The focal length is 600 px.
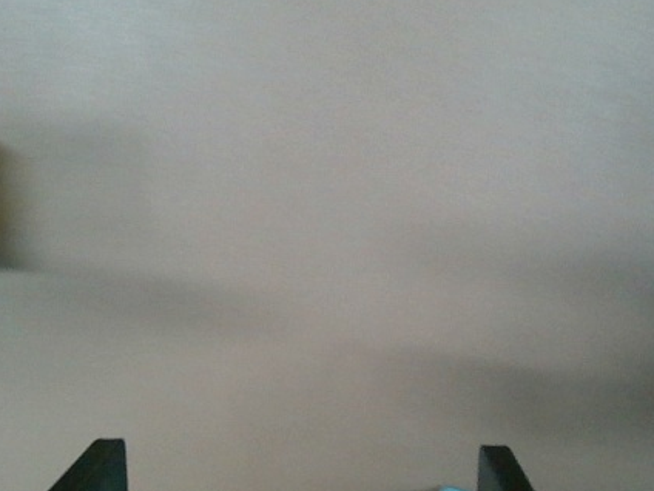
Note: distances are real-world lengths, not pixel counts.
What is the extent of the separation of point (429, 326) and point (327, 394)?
0.071 meters

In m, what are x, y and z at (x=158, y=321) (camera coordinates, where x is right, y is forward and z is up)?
(-0.095, 0.339, -0.043)

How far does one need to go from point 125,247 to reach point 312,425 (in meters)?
0.147

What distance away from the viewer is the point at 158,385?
0.347 m

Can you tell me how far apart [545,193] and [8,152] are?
28.8 centimetres

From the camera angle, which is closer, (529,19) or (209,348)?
(529,19)

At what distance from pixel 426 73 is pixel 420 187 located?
0.059 metres

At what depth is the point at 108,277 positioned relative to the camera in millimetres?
334

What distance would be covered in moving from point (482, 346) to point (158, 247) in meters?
0.189

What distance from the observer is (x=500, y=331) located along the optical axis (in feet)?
1.092

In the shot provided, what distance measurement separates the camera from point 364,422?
347mm

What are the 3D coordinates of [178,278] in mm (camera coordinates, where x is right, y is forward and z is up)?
(-82, 333, -18)

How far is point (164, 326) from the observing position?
339 mm

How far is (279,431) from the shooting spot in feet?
1.149

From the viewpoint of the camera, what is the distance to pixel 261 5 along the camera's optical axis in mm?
302

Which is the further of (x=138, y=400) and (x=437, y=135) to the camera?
(x=138, y=400)

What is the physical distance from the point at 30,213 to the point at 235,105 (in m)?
0.128

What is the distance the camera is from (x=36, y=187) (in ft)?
1.067

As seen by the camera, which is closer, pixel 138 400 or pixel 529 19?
pixel 529 19

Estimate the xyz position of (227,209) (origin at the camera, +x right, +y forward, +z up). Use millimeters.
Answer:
(-53, 324, 19)

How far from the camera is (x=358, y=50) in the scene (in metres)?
0.305
